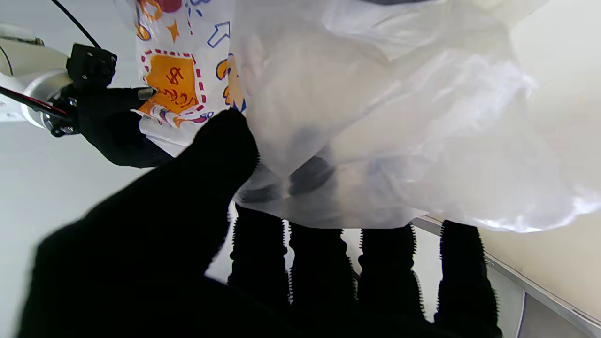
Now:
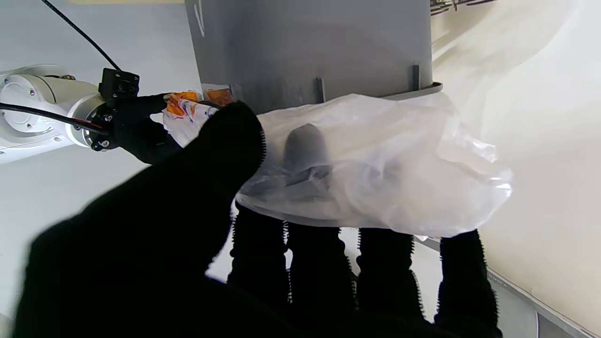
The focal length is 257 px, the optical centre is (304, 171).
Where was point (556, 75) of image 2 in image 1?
[572, 26]
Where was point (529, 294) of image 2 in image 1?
[519, 273]
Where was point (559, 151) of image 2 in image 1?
[568, 115]
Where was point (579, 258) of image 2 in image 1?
[578, 235]
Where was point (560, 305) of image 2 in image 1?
[552, 284]
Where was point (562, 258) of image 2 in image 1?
[560, 235]
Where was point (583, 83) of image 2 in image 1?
out of view
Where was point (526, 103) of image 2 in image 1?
[535, 61]
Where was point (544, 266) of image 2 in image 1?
[539, 244]
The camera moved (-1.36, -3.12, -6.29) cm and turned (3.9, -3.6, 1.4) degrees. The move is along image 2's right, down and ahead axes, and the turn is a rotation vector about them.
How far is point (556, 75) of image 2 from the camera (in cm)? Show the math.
In image 1: (572, 26)
Lens distortion: too large to triangulate
Depth by eye ≈ 37.0 cm
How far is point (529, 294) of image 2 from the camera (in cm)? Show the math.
In image 1: (519, 273)
Lens distortion: small
Corrected for the turn = (519, 273) rotated by (-3.9, 3.6, -1.4) degrees = (558, 295)
Parallax in x = 558 - 529 = 29 px
Pixels from centre = 558 - 304 = 254 px
Depth = (focal length * move right - pixels from centre * move ahead) / parallax = (257 * (-1.36) - 254 * (-6.29)) / 29 = (-349.52 - (-1597.66)) / 29 = 1248.14 / 29 = 43.0 cm
